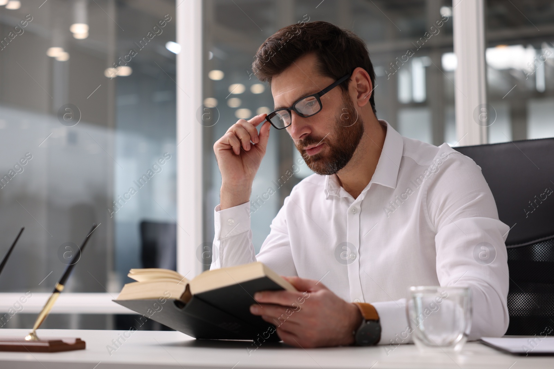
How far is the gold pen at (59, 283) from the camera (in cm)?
91.6
